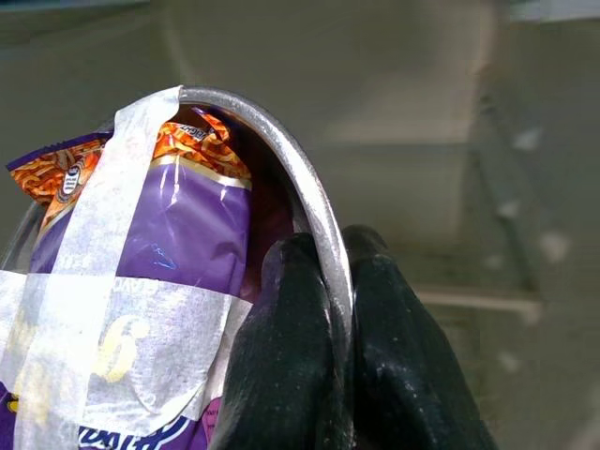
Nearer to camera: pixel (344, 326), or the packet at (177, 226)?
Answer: Pixel (344, 326)
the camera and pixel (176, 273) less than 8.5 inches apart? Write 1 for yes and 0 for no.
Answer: 1
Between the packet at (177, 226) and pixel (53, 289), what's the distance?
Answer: 1.6 inches
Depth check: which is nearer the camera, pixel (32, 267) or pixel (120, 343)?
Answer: Pixel (120, 343)
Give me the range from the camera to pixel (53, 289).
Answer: 4.2 inches
